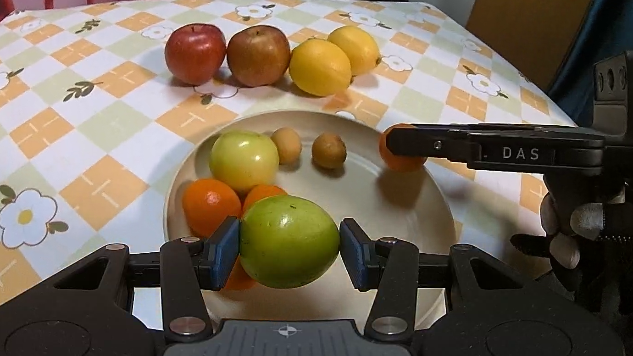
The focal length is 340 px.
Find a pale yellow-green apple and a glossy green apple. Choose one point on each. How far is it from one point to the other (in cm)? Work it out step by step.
Pale yellow-green apple: pixel (244, 161), depth ≈ 22.4 cm
Glossy green apple: pixel (289, 248), depth ≈ 13.1 cm
Offset across the image ≈ 4.1 cm
Depth offset = 22.4 − 13.1 = 9.3 cm
Distance = √(offset across the image² + depth offset²) = √(4.1² + 9.3²) = 10.2 cm
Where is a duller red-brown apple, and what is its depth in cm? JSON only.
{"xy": [258, 55], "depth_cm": 31.9}
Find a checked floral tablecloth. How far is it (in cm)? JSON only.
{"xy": [65, 127], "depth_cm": 27.8}
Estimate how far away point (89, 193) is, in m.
0.23
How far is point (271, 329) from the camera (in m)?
0.06
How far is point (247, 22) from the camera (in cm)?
47.0
